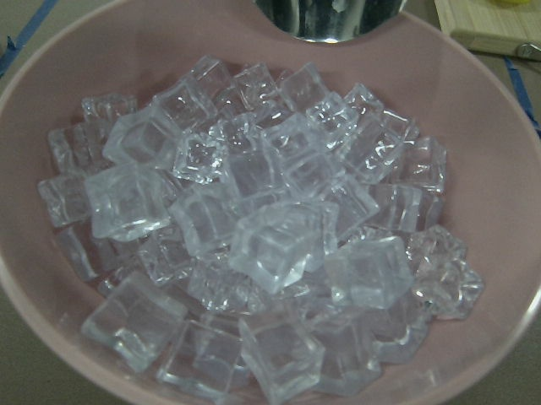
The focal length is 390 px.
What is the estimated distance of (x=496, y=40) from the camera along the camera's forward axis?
1.117 ft

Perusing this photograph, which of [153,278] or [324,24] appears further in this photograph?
[324,24]

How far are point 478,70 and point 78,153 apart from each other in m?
0.183

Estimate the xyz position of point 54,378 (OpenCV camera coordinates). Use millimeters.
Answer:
(-99, 80, 179)

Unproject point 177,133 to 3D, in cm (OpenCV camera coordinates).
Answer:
(-4.4, -3.3, 18.5)

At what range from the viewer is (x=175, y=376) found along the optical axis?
124 mm

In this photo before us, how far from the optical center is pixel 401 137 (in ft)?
0.665

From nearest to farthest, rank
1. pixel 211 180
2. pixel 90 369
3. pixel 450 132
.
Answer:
pixel 90 369 < pixel 211 180 < pixel 450 132

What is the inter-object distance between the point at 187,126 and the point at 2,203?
88mm

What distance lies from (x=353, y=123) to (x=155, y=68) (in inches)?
4.10

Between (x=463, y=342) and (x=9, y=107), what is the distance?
0.176m

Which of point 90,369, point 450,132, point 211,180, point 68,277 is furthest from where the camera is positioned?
point 450,132

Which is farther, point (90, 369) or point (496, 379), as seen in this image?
point (496, 379)

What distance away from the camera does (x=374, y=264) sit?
15.9cm

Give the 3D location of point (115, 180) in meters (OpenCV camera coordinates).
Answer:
(-0.063, -0.010, 0.161)

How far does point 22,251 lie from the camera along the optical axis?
12.1 cm

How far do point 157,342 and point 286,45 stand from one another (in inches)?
6.40

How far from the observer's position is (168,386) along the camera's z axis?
0.114 meters

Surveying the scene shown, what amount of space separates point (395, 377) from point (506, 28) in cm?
34.4

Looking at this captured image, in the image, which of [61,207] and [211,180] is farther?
[211,180]

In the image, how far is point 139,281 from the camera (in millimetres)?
138

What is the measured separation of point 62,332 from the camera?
0.101 metres

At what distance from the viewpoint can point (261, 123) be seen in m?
0.201
